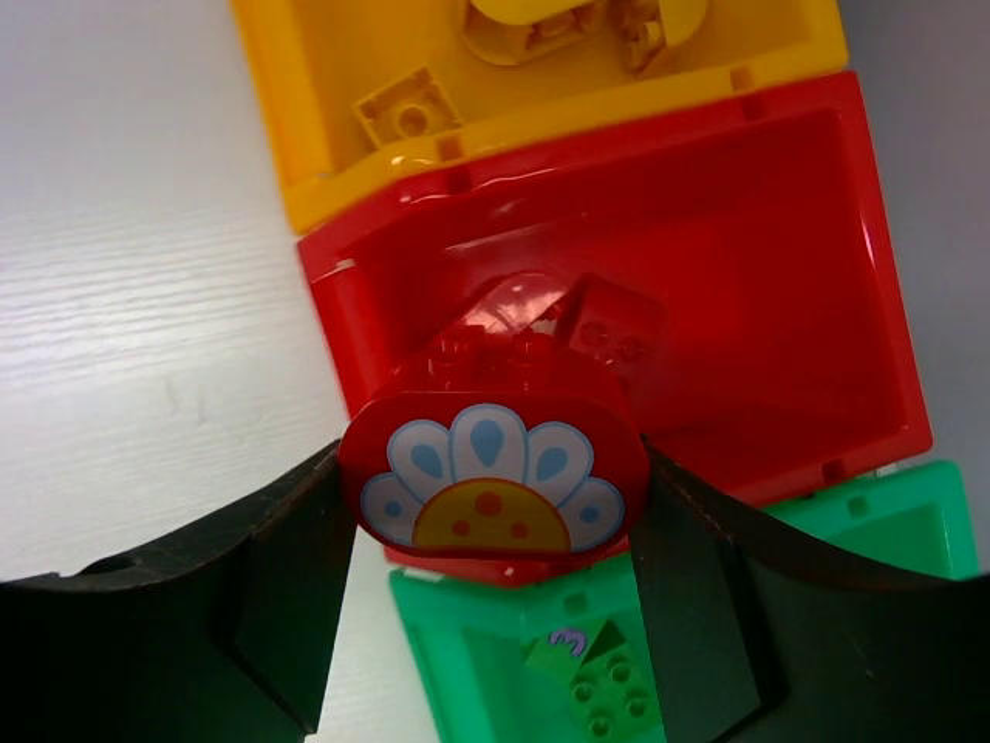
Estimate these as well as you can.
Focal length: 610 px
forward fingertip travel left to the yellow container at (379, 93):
5 inches
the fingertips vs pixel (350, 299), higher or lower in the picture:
Lower
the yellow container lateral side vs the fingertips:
Left
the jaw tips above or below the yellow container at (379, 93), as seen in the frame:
Below
